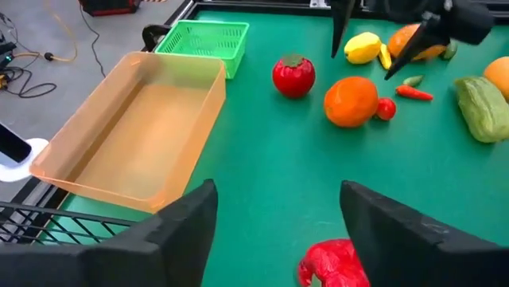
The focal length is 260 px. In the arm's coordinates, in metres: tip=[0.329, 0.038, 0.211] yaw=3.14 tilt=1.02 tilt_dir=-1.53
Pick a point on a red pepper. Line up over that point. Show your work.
Red pepper: pixel (334, 263)
Where the gripper would land: (280, 286)
Offset right in the image ≈ 0.049 m
Offset up in the image ≈ 0.008 m
Image right, in the arm's axes = (cos(yaw), sin(yaw)) = (cos(3.14), sin(3.14)) = (-1.000, 0.002)
Image up, in the arm's axes = (-sin(yaw), cos(yaw)) = (-0.002, -1.000)
Move = offset right * image right + offset up * image up = 0.049 * (-1.000, 0.002) + 0.008 * (-0.002, -1.000) = (-0.049, -0.008) m
Goal = tip + move = (0.329, 0.038) + (-0.049, -0.008) = (0.280, 0.030) m
Distance to move = sqrt((-0.049)^2 + (-0.008)^2) = 0.050 m
Lined up before moving (within 0.02 m)? 0.050 >= 0.02, so no
